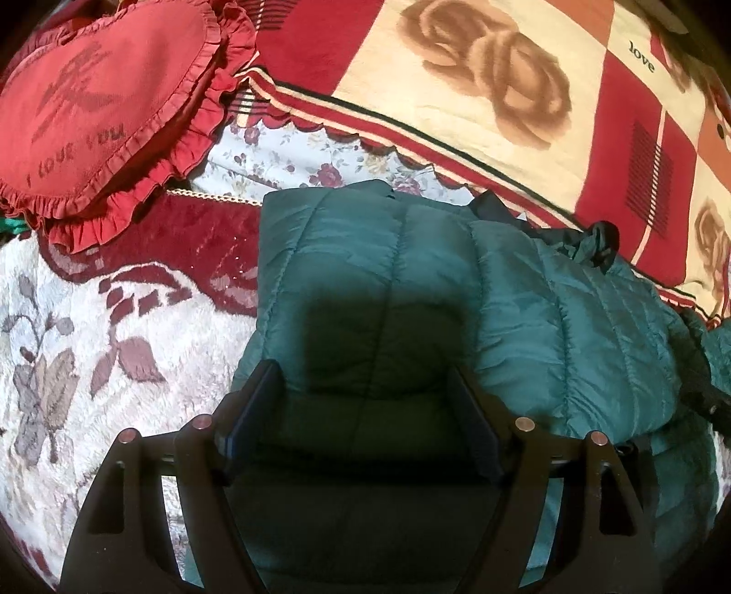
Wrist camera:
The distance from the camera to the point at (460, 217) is 17.1 cm.
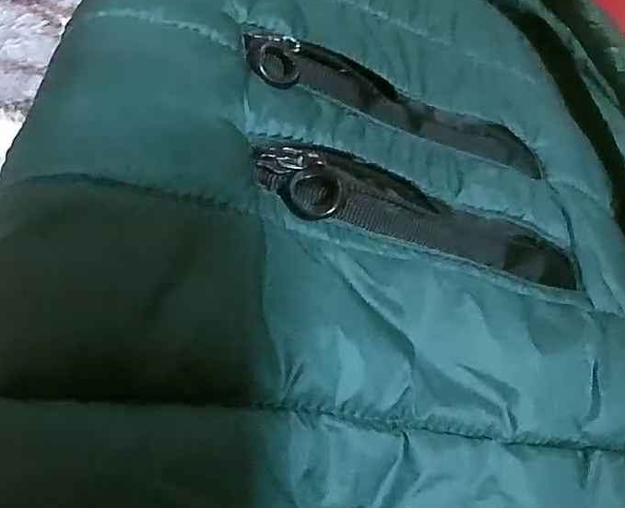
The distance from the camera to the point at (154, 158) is 10.9 cm.
